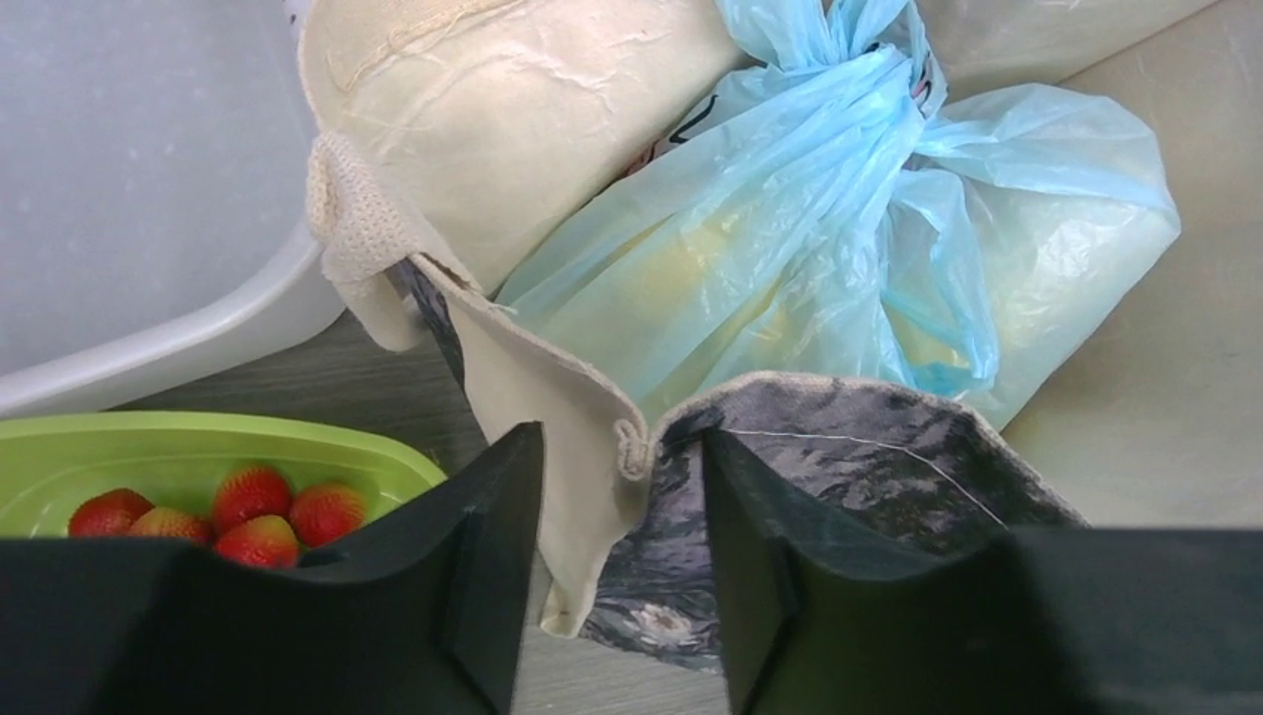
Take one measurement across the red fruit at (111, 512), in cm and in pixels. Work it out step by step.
Real size ~ 3.3 cm
Opposite edges: (75, 512), (145, 512)
Apparent size = 145 - 75 = 70 px
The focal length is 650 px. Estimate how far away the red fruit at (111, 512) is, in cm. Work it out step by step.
Depth = focal length * real size / apparent size = 650 * 3.3 / 70 = 30.6 cm
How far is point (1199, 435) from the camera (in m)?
0.26
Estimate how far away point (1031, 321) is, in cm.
25.0
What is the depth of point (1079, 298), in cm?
25.2
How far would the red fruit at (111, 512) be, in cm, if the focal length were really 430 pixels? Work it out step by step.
Depth = focal length * real size / apparent size = 430 * 3.3 / 70 = 20.3 cm
